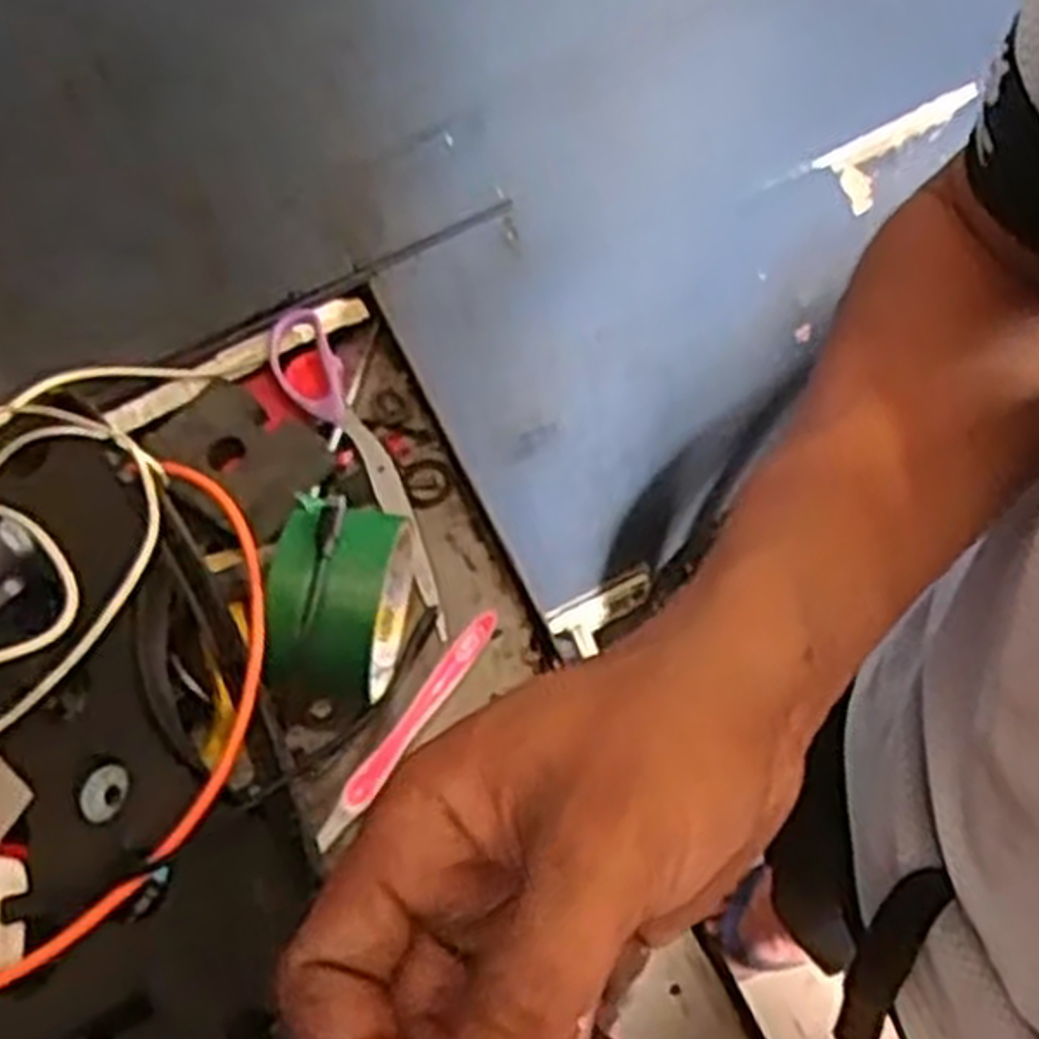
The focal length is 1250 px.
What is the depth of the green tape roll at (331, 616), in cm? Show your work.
Opposite edges: (336, 496), (336, 708)
True size parallel to the image plane ≈ 9.6 cm
Size in pixels = 708 - 496 = 212 px
Distance = focal length * true size / size in pixels = 1250 * 9.6 / 212 = 56.6 cm
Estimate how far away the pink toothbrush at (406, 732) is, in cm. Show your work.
Opposite edges: (493, 610), (316, 848)
True size parallel to the image plane ≈ 13.8 cm
Size in pixels = sqrt((493 - 316)^2 + (848 - 610)^2) = 297 px
Distance = focal length * true size / size in pixels = 1250 * 13.8 / 297 = 58.1 cm
